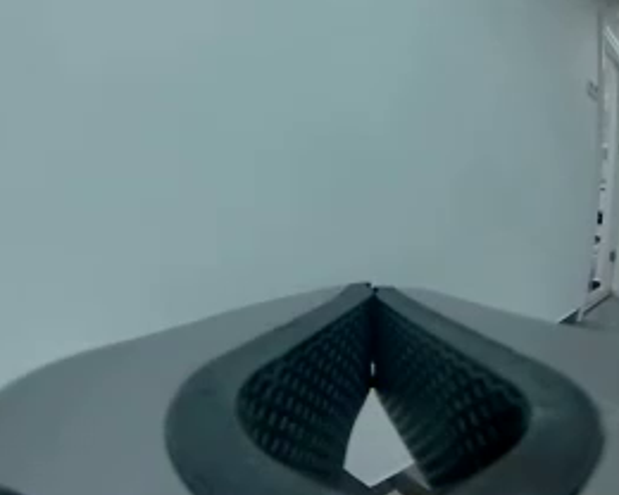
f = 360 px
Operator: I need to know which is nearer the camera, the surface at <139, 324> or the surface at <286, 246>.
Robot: The surface at <139, 324>.
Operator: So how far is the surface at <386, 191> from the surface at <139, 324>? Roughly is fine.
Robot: About 63 centimeters.
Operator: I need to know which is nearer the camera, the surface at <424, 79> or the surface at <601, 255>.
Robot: The surface at <424, 79>.
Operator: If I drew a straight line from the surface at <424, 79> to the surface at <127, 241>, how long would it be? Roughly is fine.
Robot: About 83 centimeters.
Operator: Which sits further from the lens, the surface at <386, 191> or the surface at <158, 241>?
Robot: The surface at <386, 191>.
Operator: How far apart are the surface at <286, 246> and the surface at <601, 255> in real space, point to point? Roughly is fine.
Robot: About 292 centimeters.
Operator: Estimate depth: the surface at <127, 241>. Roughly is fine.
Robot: About 64 centimeters.
